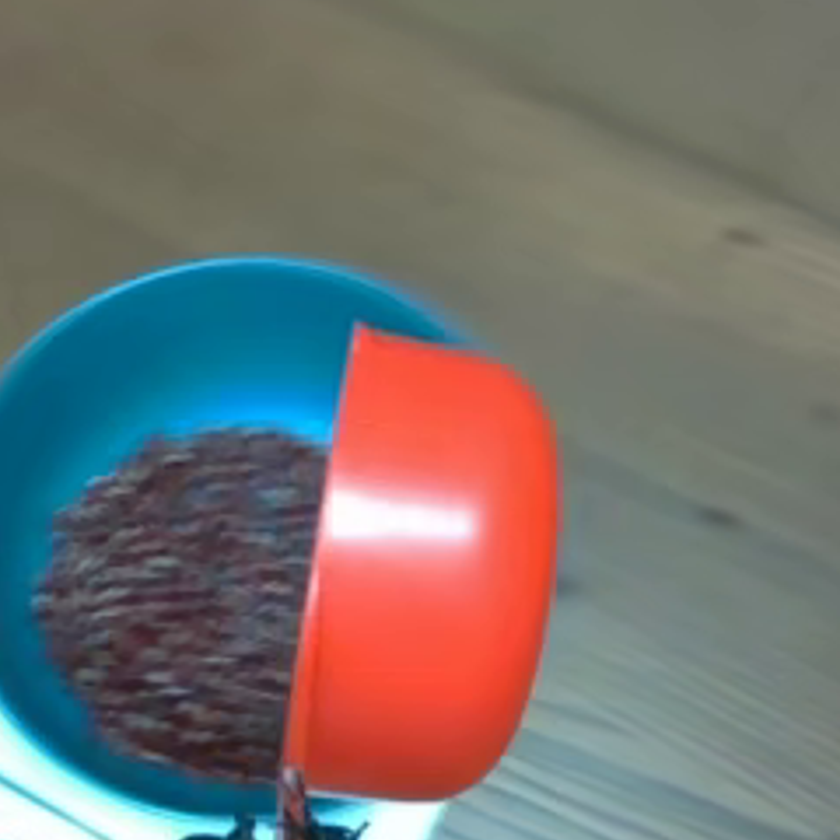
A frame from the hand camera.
object length the orange scoop located at <439, 523>: 5.5 cm.
dist the blue bowl located at <204, 348> to the orange scoop located at <439, 523>: 25.0 cm.
